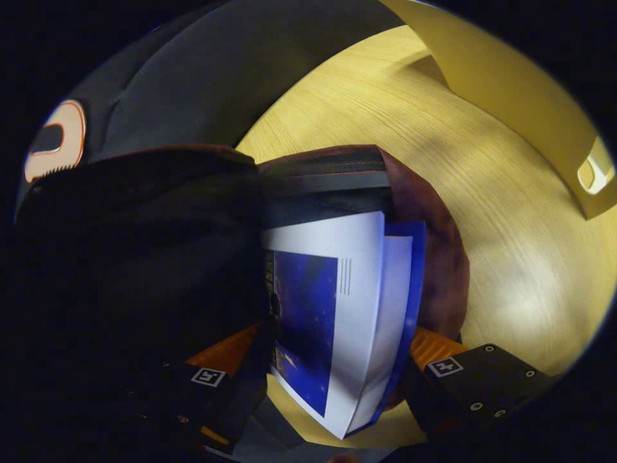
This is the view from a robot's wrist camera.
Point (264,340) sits 12cm from the camera.
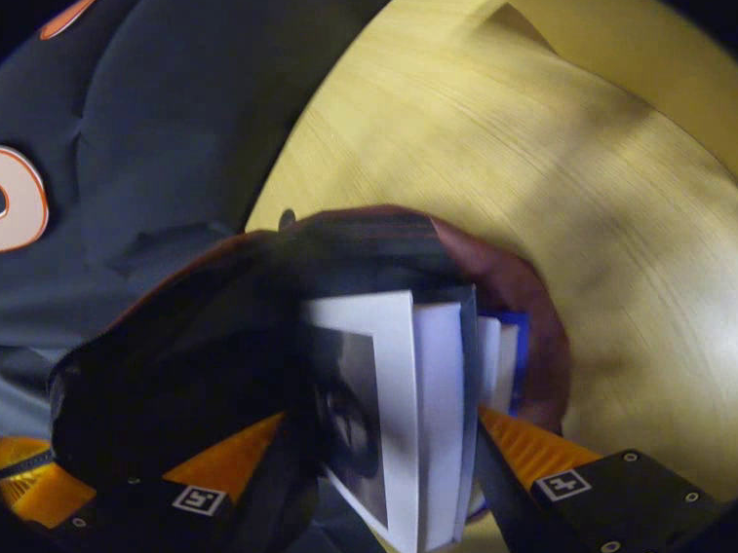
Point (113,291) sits 48cm from the camera.
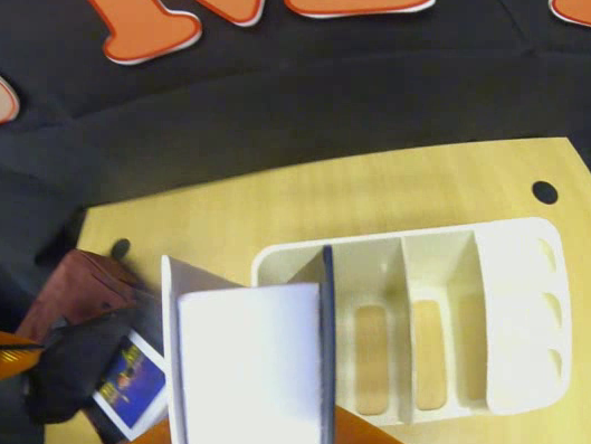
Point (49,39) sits 29cm from the camera.
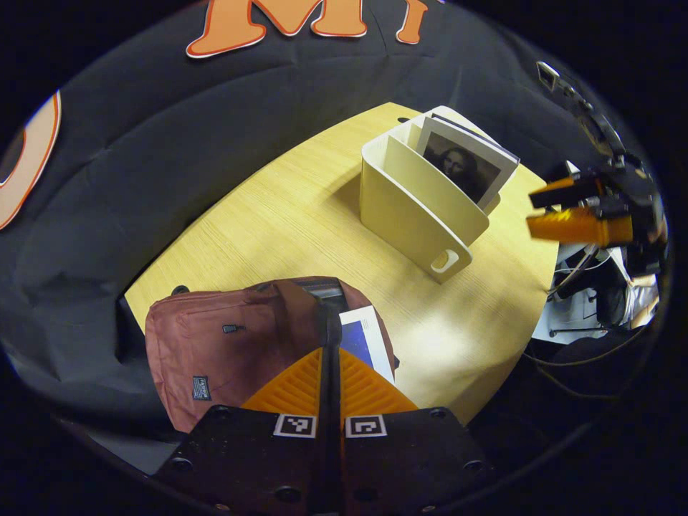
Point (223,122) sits 31cm from the camera.
